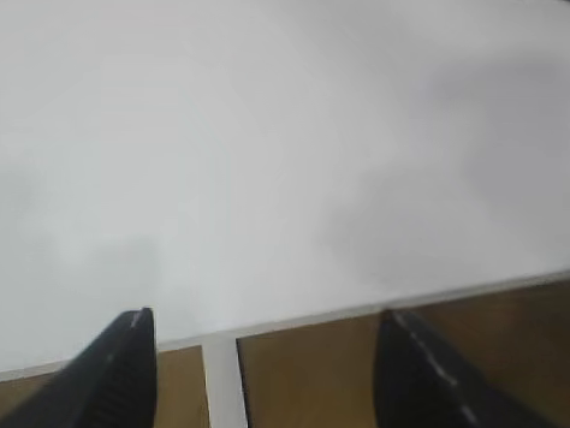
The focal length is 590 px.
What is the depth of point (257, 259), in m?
0.33
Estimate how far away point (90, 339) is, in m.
0.32
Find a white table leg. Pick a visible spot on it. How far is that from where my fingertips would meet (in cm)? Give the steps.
Where the fingertips would meet: pixel (266, 351), depth ≈ 12.0 cm
White table leg: pixel (227, 414), depth ≈ 100.1 cm
Ahead = object depth - fingertip depth = 100.1 - 12.0 = 88.1 cm
Right of the fingertips ≈ -4.8 cm
Down from the fingertips ≈ 33.7 cm
Distance = √(ahead² + right² + down²) = √(88.1² + (-4.8)² + 33.7²) = 94.4 cm
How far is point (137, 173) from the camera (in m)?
0.37
